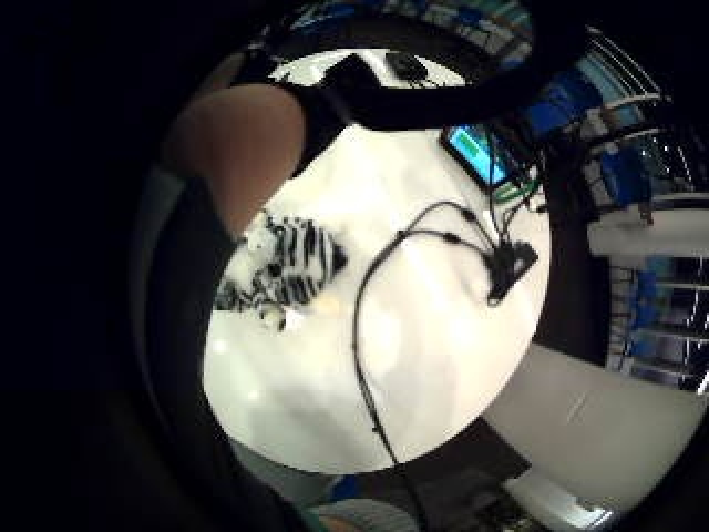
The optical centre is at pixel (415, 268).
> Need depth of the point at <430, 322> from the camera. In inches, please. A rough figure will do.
10 inches
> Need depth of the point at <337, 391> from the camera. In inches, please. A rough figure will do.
8 inches
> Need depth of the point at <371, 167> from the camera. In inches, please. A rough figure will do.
9 inches
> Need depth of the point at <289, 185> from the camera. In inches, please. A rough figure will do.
8 inches
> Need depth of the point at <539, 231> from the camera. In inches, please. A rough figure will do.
12 inches
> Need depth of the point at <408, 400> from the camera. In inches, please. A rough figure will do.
9 inches
